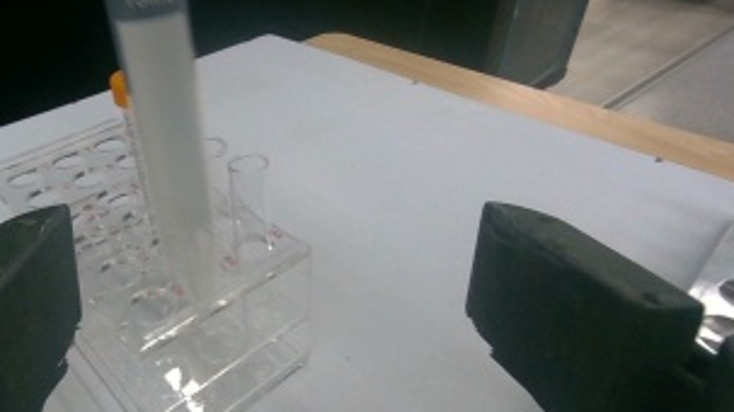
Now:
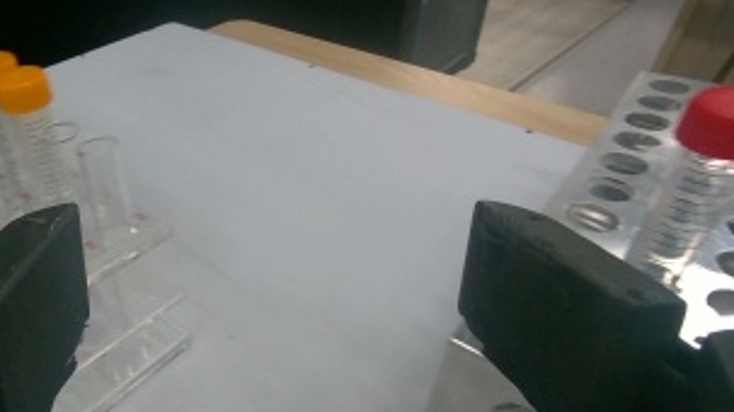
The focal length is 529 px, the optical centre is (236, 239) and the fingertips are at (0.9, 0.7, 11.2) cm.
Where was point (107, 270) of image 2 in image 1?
[247, 287]
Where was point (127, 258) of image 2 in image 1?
[266, 275]
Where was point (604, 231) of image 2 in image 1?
out of view
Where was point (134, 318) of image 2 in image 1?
[260, 335]
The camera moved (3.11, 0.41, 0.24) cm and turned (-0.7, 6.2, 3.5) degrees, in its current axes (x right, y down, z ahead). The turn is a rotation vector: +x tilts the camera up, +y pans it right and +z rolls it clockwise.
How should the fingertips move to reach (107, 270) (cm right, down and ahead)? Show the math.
Same point in image 1: (247, 287)
Lens distortion: small
Corrected for the turn = (247, 287) rotated by (0.7, -6.2, -3.5) degrees = (192, 282)
Parallax in x = 192 - 107 = 85 px
Pixels from centre = 192 - 236 = -44 px
Depth = (focal length * move right - pixels from centre * move ahead) / parallax = (529 * 3.11 - (-44) * 0.24) / 85 = (1645.19 - (-10.56)) / 85 = 1655.75 / 85 = 19.5 cm
Right of the camera = (x - centre x) * depth / focal length = (107 - 236) * 19.5 / 529 = -4.8 cm
Down from the camera = (y - centre y) * depth / focal length = (270 - 239) * 19.5 / 529 = 1.1 cm
Offset = (right, down, depth) - fingertips = (-4.8, 1.1, 19.5) - (0.9, 0.7, 11.2) = (-5.7, 0.4, 8.3) cm
Would closing now pinch that exact spot? no
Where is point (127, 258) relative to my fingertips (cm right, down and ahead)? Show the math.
Same point in image 1: (266, 275)
Lens distortion: small
Corrected for the turn = (266, 275) rotated by (0.7, -6.2, -3.5) degrees = (211, 268)
Parallax in x = 211 - 127 = 84 px
Pixels from centre = 211 - 236 = -25 px
Depth = (focal length * move right - pixels from centre * move ahead) / parallax = (529 * 3.11 - (-25) * 0.24) / 84 = (1645.19 - (-6)) / 84 = 1651.19 / 84 = 19.7 cm
Right of the camera = (x - centre x) * depth / focal length = (127 - 236) * 19.7 / 529 = -4.1 cm
Down from the camera = (y - centre y) * depth / focal length = (258 - 239) * 19.7 / 529 = 0.7 cm
Offset = (right, down, depth) - fingertips = (-4.1, 0.7, 19.7) - (0.9, 0.7, 11.2) = (-5.0, 0.0, 8.5) cm
Would closing now pinch that exact spot? no
